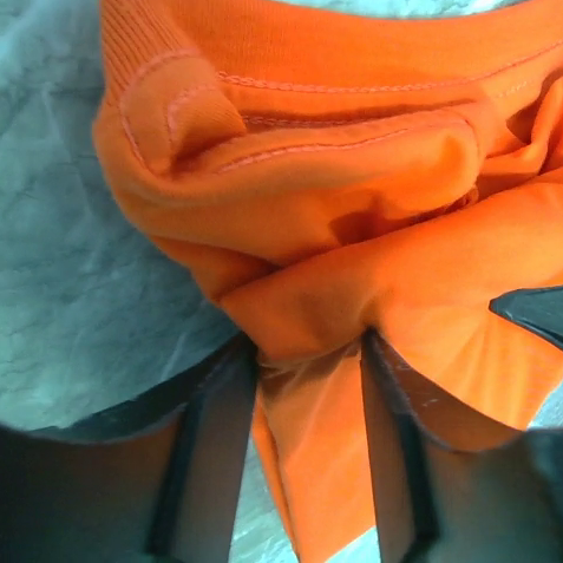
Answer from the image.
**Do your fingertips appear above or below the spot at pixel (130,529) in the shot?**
above

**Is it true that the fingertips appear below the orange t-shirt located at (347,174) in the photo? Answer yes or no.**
yes

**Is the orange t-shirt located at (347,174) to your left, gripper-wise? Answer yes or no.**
no

